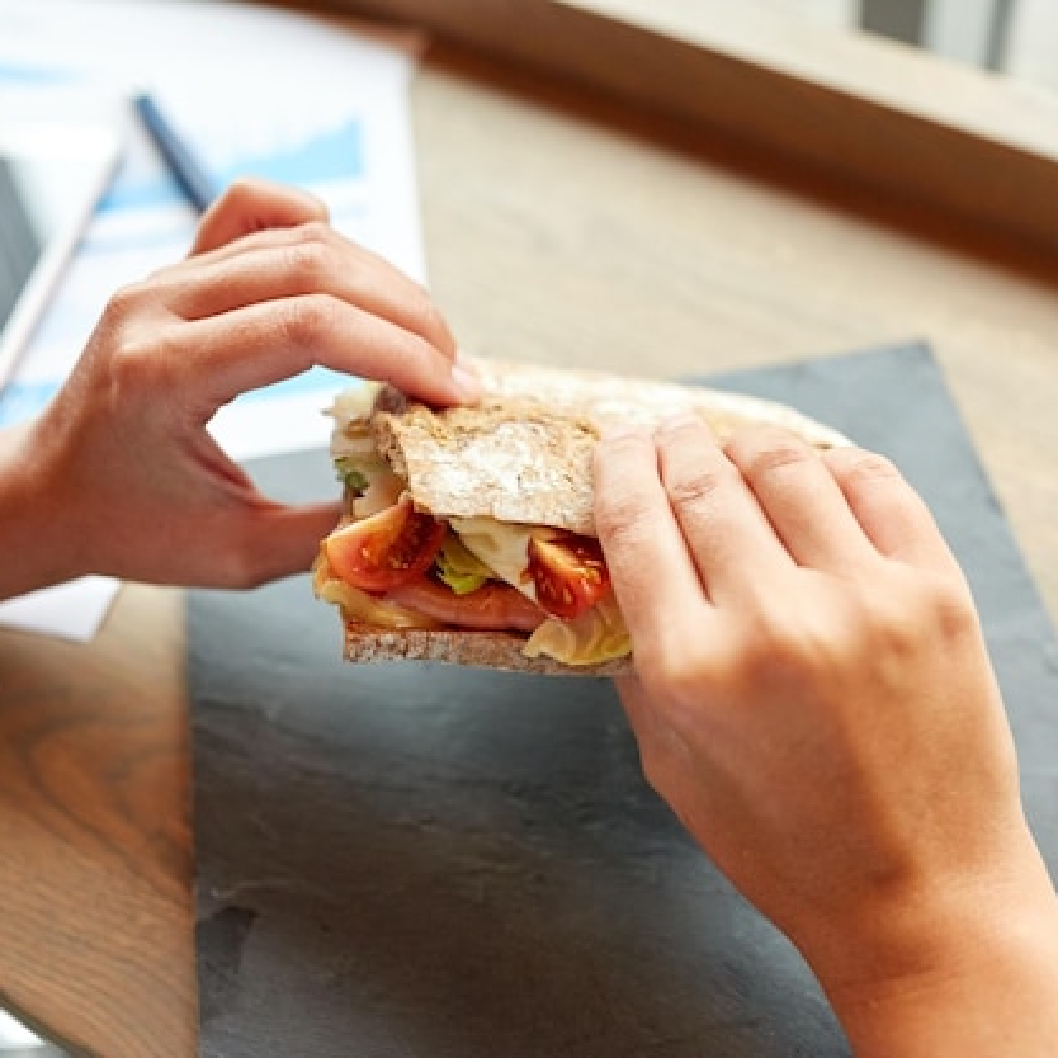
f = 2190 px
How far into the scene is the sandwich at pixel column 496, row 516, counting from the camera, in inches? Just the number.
22.9
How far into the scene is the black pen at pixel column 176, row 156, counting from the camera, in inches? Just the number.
32.0
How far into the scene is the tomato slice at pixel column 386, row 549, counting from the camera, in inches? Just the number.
23.5
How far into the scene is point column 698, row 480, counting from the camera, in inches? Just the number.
22.3
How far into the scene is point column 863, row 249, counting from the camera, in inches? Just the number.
31.2
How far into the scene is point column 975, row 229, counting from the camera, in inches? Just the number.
31.3
